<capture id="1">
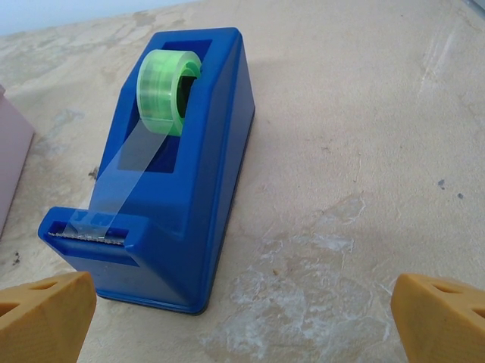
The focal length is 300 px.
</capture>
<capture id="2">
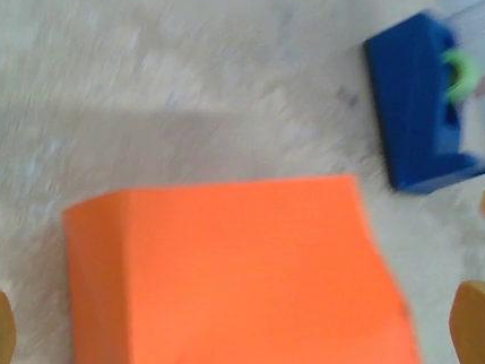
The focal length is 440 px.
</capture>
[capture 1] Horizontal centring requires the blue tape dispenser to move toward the right.
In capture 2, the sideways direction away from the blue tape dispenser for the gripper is left.
